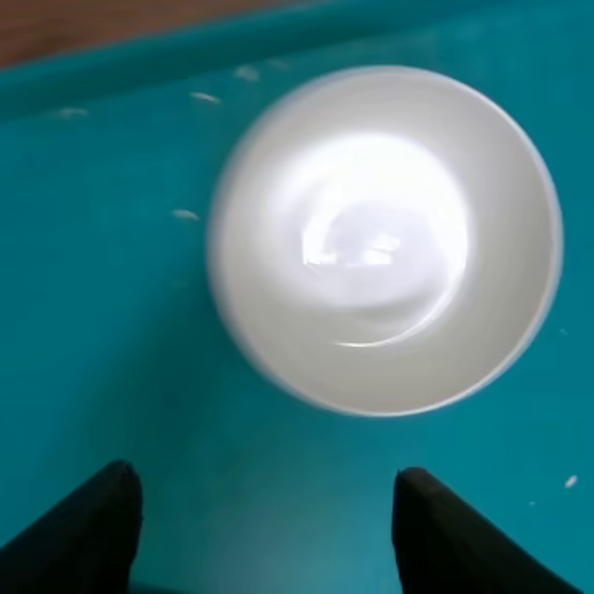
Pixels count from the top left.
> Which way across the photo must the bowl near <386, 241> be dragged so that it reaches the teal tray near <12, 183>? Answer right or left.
left
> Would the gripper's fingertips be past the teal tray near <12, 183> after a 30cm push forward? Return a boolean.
True
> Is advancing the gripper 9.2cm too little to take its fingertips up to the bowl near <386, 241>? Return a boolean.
True
